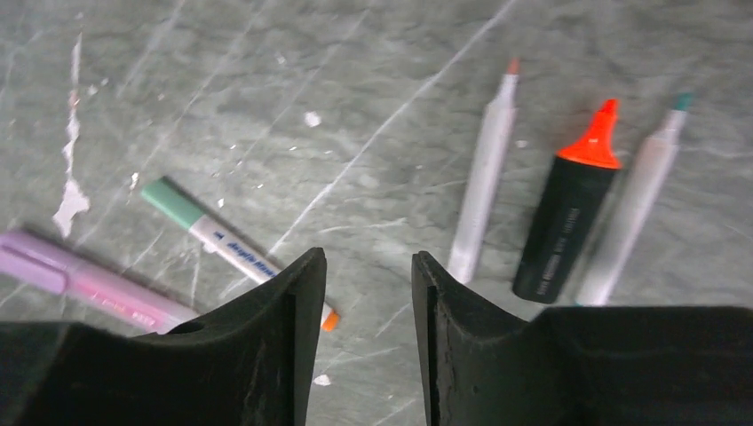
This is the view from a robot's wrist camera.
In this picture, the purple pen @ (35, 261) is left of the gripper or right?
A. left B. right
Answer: A
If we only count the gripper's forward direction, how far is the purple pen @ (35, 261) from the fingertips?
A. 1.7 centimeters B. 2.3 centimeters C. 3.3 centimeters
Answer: C
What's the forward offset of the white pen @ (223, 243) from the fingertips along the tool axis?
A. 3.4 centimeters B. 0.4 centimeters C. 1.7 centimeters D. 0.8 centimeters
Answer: A
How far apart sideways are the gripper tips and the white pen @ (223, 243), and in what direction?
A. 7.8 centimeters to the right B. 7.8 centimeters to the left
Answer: B
